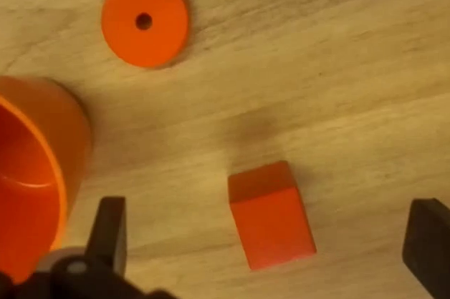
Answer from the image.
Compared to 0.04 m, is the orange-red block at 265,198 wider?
No
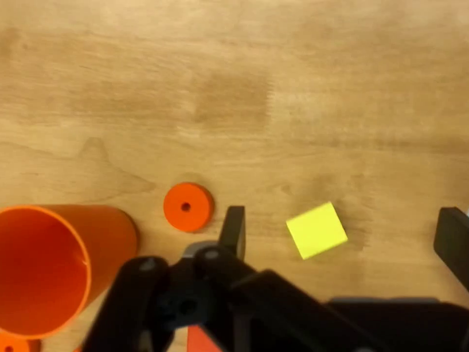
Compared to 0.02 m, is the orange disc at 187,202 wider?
Yes
